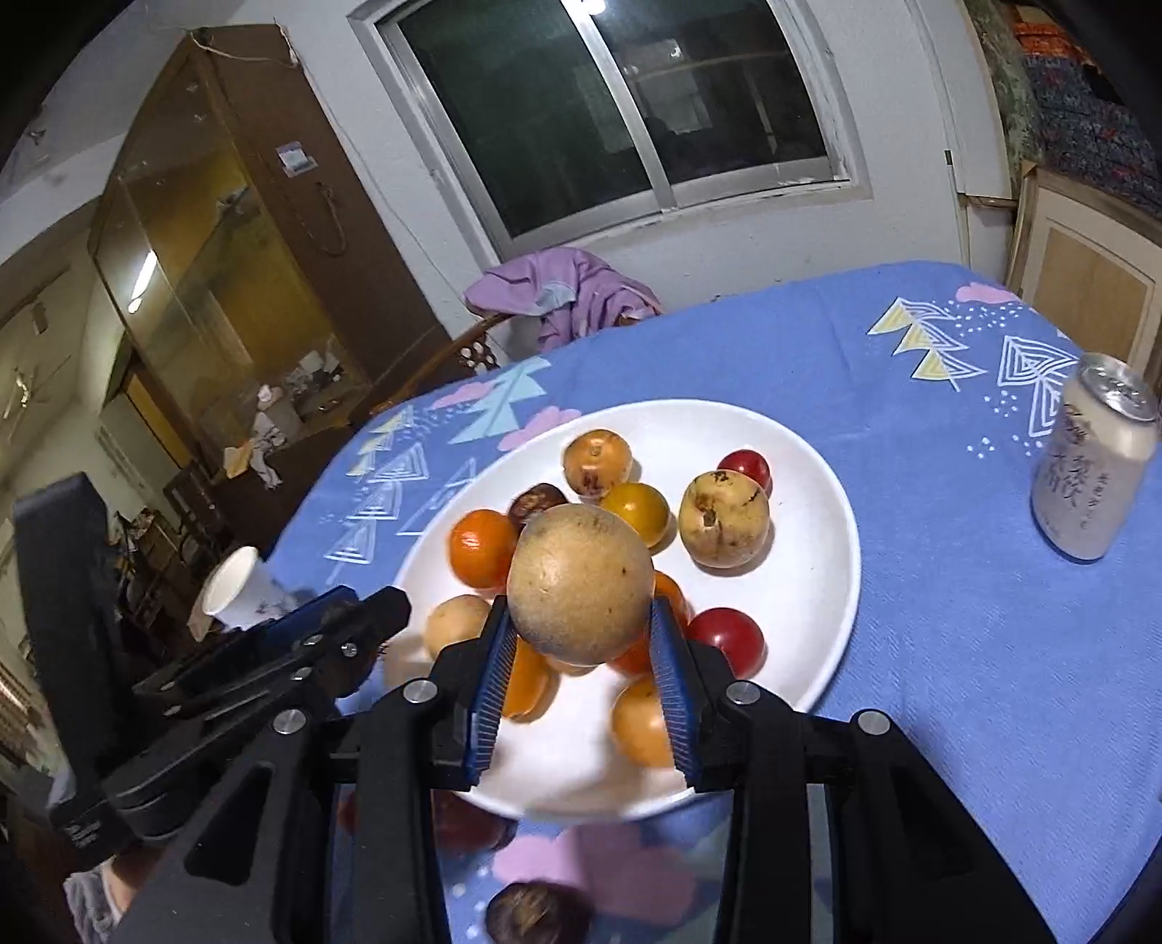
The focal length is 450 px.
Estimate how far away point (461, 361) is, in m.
1.089
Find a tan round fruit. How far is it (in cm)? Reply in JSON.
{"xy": [582, 568], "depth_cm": 11.6}
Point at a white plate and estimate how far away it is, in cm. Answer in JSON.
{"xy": [558, 765], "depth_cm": 17.0}
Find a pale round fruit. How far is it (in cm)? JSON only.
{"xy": [462, 617], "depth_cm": 21.6}
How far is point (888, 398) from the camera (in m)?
0.253
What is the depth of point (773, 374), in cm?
31.9
